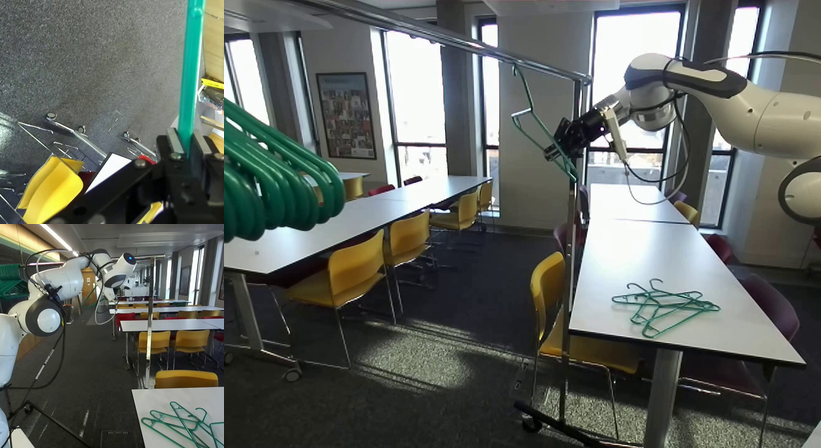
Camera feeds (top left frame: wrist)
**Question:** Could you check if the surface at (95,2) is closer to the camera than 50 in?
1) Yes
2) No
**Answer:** 2)

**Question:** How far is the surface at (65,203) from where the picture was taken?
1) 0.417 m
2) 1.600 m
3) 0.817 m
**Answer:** 2)

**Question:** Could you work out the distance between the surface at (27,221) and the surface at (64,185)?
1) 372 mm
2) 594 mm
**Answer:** 1)

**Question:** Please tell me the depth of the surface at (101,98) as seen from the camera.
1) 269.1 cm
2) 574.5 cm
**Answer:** 1)

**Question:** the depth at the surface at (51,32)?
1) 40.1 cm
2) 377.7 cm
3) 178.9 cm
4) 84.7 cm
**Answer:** 3)

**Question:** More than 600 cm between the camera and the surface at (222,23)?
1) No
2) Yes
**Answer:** 1)

